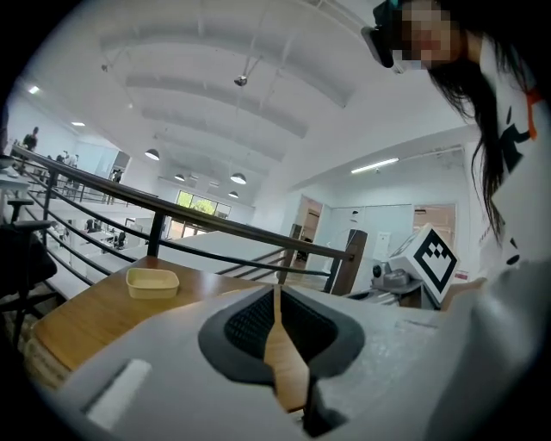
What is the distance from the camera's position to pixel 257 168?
4.740 meters

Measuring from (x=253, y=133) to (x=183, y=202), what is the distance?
14.076 ft

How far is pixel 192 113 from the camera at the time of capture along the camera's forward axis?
2.573 m

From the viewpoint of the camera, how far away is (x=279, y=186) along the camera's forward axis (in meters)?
3.812

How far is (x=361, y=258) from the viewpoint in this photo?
118.7cm

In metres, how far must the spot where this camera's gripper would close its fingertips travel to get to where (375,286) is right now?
0.134

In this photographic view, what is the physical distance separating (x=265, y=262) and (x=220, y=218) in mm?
1806

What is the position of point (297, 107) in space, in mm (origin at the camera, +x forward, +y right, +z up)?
(2201, 426, 2436)

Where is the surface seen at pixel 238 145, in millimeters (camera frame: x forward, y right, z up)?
(3746, -1233, 2462)

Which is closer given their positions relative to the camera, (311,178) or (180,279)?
(180,279)

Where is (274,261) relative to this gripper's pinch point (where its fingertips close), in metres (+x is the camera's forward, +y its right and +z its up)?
(2.318, -0.066, -0.695)

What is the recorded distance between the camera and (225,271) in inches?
79.83

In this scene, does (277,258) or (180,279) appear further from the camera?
(277,258)

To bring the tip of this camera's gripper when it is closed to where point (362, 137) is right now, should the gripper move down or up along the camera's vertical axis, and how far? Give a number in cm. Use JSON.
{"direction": "up", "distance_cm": 113.7}

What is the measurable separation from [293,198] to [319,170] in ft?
5.154

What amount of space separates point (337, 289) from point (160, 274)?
4.798ft

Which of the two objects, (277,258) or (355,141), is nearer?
(355,141)

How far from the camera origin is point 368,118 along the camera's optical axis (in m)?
1.220

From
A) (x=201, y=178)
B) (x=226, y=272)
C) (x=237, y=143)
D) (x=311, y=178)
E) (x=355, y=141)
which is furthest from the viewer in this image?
(x=201, y=178)

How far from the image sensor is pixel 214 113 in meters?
2.618

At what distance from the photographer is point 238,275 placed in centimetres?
215.2

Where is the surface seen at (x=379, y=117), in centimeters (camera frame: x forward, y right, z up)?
(107.3, 123.7, 127.5)

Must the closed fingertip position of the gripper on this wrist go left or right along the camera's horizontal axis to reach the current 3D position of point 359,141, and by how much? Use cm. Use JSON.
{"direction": "right", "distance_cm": 104.5}

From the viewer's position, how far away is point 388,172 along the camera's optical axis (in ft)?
7.997

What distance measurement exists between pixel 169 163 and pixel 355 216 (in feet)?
23.893

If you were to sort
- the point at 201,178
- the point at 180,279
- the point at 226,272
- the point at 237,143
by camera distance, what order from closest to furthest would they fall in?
1. the point at 180,279
2. the point at 226,272
3. the point at 237,143
4. the point at 201,178

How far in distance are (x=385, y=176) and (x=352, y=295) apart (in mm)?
3655
